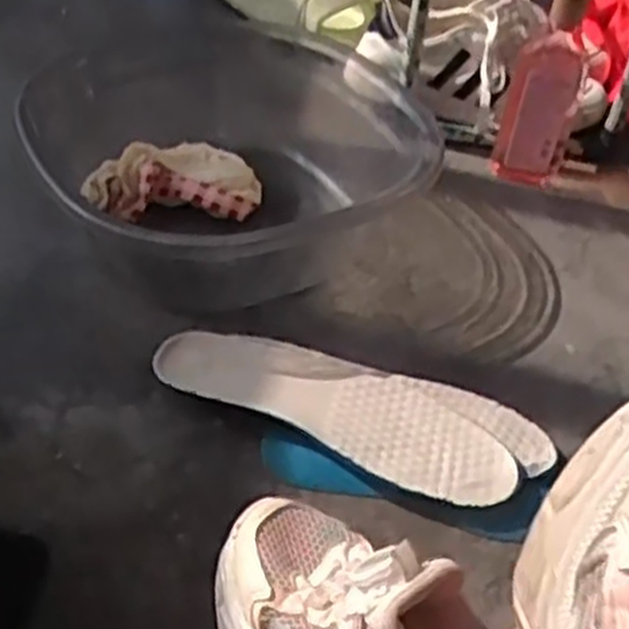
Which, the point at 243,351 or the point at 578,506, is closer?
the point at 578,506

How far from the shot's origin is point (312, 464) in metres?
0.561

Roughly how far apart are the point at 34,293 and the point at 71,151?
17.8 cm

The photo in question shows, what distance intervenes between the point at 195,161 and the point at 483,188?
0.867 feet

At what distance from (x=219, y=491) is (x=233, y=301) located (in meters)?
0.162

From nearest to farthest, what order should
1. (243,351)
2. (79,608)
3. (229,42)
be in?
(79,608) → (243,351) → (229,42)

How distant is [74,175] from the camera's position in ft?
2.623

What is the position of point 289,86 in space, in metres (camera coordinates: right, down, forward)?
(-0.023, -0.211, 0.825)

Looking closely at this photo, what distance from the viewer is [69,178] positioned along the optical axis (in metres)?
0.799

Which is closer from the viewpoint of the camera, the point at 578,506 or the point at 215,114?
the point at 578,506

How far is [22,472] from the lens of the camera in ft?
1.786

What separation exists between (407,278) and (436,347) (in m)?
0.082

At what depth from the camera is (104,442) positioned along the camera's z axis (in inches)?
22.46

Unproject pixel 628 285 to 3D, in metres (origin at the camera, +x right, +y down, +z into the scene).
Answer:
(0.251, -0.023, 0.727)

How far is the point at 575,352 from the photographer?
2.207 ft

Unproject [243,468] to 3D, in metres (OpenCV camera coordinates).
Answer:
(-0.045, 0.097, 0.565)

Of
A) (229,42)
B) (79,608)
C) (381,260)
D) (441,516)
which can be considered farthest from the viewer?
(229,42)

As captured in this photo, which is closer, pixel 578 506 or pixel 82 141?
pixel 578 506

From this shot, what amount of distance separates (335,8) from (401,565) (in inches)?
29.19

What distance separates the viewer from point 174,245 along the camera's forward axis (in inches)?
21.97

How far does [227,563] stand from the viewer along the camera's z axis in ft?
1.574

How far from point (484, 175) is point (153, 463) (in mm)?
442

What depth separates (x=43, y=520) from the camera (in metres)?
0.521
